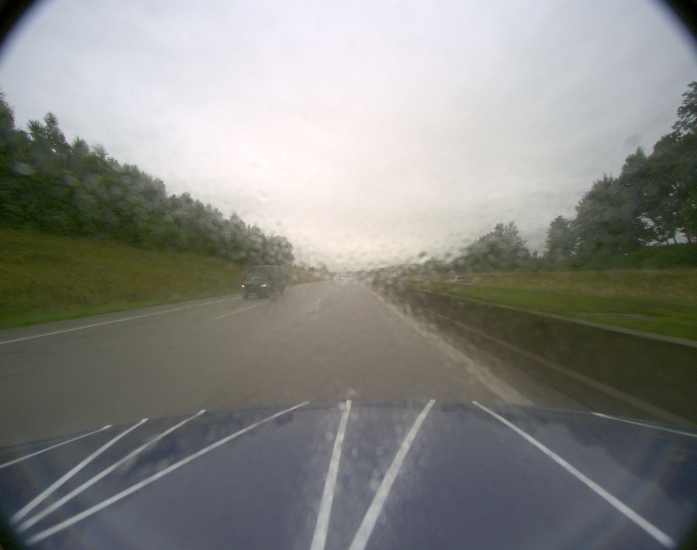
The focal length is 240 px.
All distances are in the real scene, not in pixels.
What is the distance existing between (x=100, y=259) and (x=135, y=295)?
7722 millimetres

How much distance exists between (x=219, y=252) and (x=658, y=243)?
7097cm

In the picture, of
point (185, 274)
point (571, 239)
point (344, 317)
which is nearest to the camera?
point (344, 317)

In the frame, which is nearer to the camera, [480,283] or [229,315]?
[229,315]

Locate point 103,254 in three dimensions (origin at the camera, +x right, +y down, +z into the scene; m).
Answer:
(-22.55, -2.10, 22.40)

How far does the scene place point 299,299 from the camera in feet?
58.9

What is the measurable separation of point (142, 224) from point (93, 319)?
2571cm

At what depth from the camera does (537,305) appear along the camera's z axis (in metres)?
6.06

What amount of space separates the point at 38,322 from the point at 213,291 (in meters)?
17.8

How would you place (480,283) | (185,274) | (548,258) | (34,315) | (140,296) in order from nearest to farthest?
1. (34,315)
2. (140,296)
3. (480,283)
4. (185,274)
5. (548,258)

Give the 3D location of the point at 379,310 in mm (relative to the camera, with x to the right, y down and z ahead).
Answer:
(1357, 1502, 11086)

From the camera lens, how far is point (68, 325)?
971 cm

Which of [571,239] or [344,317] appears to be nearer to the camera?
[344,317]

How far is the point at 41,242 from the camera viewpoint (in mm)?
19139

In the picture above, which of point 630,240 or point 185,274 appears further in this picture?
point 630,240

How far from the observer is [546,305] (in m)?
5.93

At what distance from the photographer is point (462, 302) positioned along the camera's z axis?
6406 millimetres

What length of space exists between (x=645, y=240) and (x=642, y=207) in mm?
6507

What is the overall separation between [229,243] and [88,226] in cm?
2573

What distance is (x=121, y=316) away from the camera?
11605 millimetres

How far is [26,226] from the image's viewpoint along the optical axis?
817 inches

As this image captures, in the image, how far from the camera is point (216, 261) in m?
43.0

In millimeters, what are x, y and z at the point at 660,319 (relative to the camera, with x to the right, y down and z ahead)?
(4859, 658, 3832)
